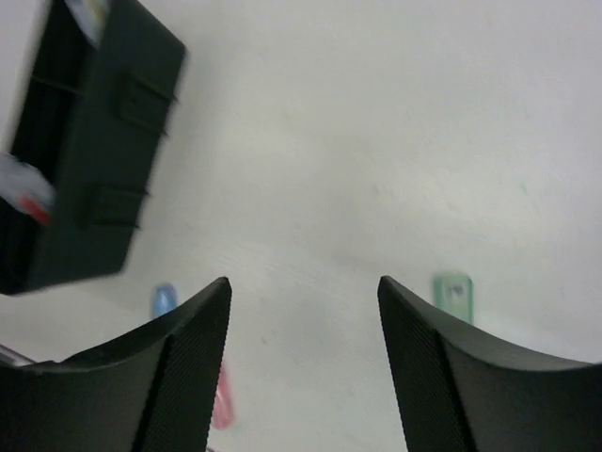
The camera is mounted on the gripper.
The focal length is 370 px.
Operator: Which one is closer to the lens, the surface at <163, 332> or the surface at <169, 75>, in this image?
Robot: surface at <163, 332>
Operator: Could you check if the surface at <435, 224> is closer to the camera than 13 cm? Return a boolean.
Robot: False
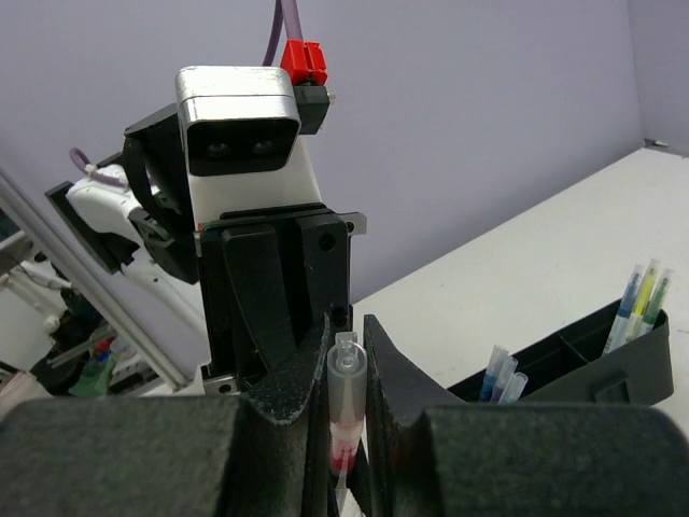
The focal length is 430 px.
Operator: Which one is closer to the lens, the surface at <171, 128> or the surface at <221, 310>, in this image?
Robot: surface at <221, 310>
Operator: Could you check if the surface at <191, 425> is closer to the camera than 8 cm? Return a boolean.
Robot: True
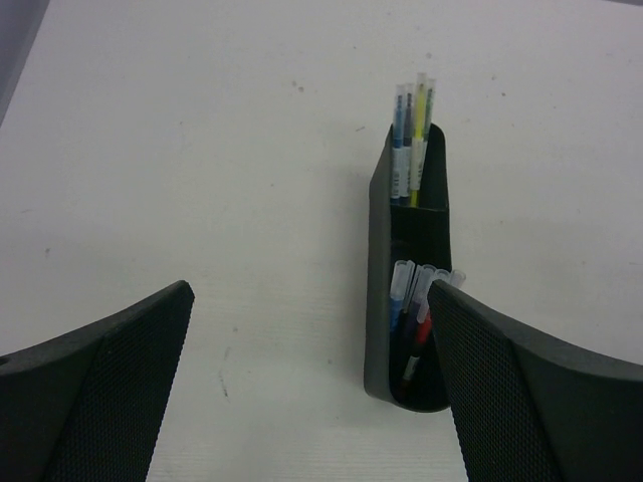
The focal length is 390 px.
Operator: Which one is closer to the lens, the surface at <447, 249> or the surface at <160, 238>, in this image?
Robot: surface at <447, 249>
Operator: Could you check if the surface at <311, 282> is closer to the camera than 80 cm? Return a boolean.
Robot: True
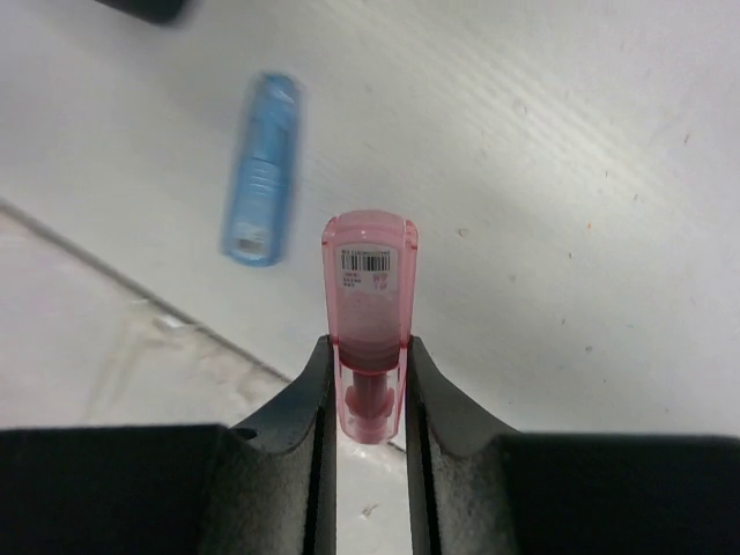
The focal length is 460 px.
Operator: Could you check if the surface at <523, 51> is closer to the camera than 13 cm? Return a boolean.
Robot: False
